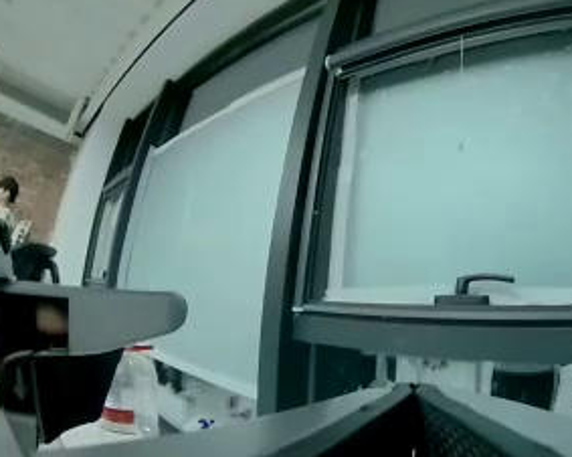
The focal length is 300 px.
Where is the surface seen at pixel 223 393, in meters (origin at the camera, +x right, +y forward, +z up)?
(-0.308, 1.306, -0.698)

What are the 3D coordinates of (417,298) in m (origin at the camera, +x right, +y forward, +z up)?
(0.285, 0.628, -0.160)

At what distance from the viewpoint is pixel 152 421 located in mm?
1205

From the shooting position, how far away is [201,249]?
1.351 metres

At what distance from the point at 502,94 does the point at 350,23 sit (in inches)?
28.90

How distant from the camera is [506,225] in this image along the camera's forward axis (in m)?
0.523

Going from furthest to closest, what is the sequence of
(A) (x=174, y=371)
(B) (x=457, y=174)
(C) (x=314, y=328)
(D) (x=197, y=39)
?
(D) (x=197, y=39)
(A) (x=174, y=371)
(C) (x=314, y=328)
(B) (x=457, y=174)

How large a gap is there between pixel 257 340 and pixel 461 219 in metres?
0.704

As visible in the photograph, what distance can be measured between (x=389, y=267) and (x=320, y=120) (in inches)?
19.50

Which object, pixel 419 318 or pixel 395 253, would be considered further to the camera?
pixel 395 253

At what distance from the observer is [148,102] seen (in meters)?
2.681

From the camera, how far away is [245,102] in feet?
4.836

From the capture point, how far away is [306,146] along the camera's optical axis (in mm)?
887

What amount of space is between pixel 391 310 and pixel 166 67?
239.8cm

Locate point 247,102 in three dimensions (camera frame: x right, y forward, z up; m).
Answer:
(-0.203, 1.460, 0.586)

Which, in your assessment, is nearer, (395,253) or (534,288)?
(534,288)

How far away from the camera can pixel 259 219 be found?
1.102 meters

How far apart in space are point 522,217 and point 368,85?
26.61 inches

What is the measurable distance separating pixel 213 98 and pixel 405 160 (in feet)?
5.304

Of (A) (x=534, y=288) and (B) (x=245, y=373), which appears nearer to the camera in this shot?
(A) (x=534, y=288)

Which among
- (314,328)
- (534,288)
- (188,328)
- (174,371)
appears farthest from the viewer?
(174,371)

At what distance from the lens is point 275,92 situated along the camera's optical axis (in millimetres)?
1307

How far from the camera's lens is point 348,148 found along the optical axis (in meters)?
0.908
